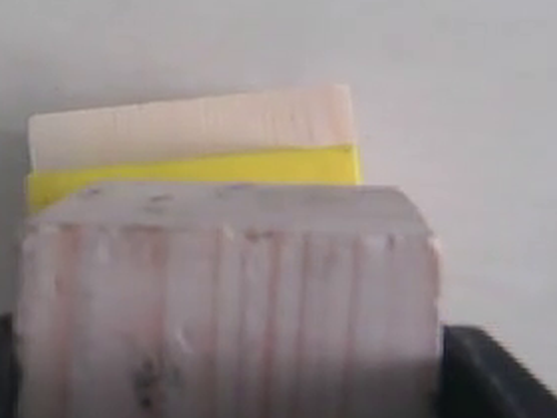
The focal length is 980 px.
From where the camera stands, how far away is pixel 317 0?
310 mm

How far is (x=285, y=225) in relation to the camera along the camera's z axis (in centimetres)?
10.6

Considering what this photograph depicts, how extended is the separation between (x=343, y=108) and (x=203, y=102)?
0.033 meters

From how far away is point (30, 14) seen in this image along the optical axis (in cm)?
30.1

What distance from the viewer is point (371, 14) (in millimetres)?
312

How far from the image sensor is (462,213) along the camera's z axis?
1.050 feet

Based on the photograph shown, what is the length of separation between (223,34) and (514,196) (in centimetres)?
10.7

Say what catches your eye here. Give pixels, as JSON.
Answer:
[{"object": "yellow cube", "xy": [191, 172]}]

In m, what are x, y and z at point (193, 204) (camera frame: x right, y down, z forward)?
(-0.010, -0.001, 0.121)

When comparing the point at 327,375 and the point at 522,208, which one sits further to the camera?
the point at 522,208

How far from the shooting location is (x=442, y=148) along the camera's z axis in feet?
1.043

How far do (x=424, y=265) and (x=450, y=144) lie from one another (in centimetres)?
21.9

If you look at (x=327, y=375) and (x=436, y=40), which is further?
(x=436, y=40)

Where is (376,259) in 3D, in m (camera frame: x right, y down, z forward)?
(0.010, 0.005, 0.104)

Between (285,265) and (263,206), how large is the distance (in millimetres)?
19

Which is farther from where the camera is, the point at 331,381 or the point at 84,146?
the point at 84,146

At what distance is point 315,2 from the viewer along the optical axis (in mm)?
310

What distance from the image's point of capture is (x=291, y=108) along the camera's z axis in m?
0.232
